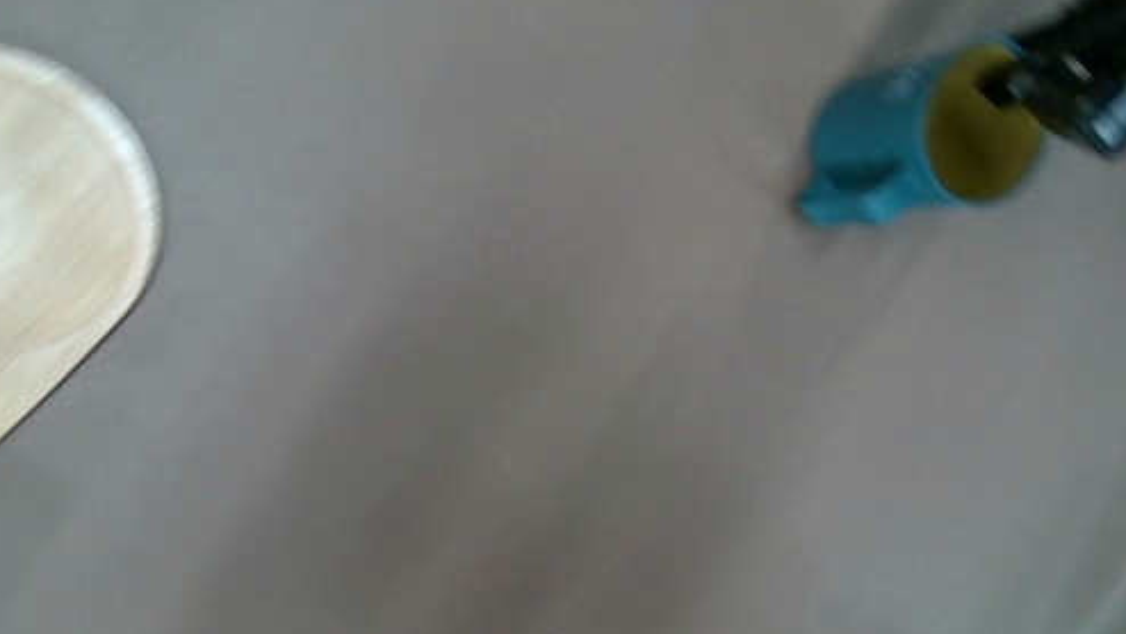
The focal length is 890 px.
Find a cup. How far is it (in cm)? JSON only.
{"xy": [910, 135], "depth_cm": 42.6}
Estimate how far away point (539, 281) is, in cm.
46.6
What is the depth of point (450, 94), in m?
0.434
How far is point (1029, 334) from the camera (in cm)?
58.1
